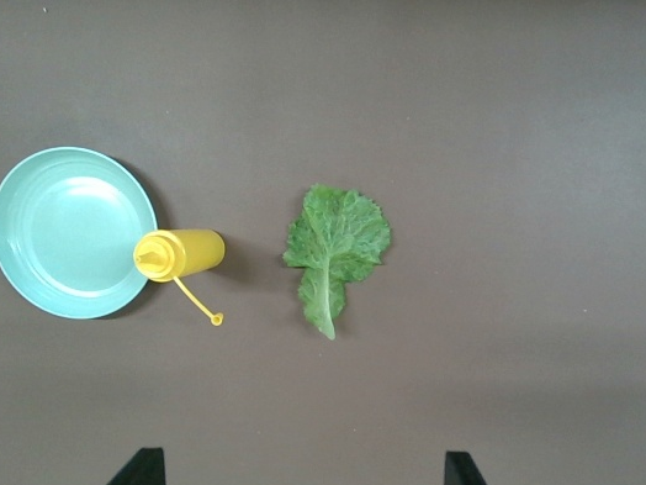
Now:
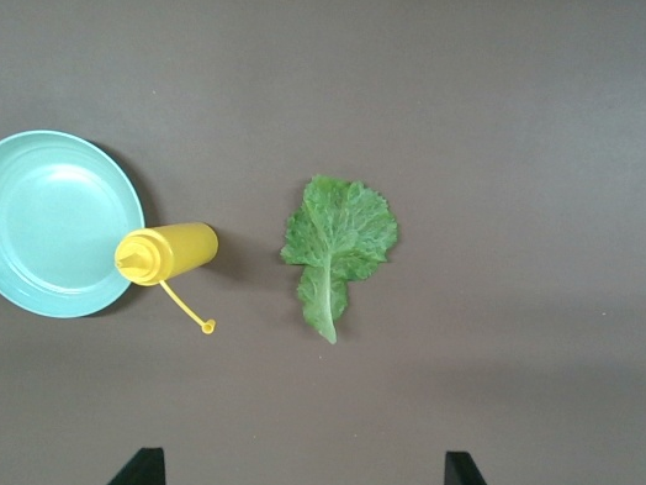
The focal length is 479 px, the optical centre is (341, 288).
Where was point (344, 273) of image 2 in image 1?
[342, 274]
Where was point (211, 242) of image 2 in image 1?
[219, 247]
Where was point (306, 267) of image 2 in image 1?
[306, 269]
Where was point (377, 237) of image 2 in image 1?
[372, 241]
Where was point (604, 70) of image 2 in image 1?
[576, 87]
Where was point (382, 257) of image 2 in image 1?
[377, 259]
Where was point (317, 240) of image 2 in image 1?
[316, 244]
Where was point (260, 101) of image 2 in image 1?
[264, 119]
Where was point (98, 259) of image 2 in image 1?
[114, 265]
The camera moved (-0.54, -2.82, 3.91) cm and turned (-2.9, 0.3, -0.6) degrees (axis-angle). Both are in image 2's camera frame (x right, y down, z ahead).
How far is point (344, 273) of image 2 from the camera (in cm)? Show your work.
Match in image 1: (342, 274)
Lens distortion: small
Without the rotation = (342, 274) rotated by (2.9, -0.3, 0.6) degrees = (340, 250)
Disparity in y = 250 - 273 = -23 px
Pixels from centre = 250 - 288 = -38 px
Depth = (focal length * move down - pixels from centre * move ahead) / disparity = (479 * (-2.82) - (-38) * 3.91) / (-23) = (-1350.78 - (-148.58)) / (-23) = -1202.2 / (-23) = 52.3 cm
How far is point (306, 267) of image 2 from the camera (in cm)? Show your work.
Match in image 1: (306, 269)
Lens distortion: small
Without the rotation = (306, 269) rotated by (2.9, -0.3, 0.6) degrees = (304, 244)
Disparity in y = 244 - 267 = -23 px
Pixels from centre = 244 - 288 = -44 px
Depth = (focal length * move down - pixels from centre * move ahead) / disparity = (479 * (-2.82) - (-44) * 3.91) / (-23) = (-1350.78 - (-172.04)) / (-23) = -1178.74 / (-23) = 51.2 cm
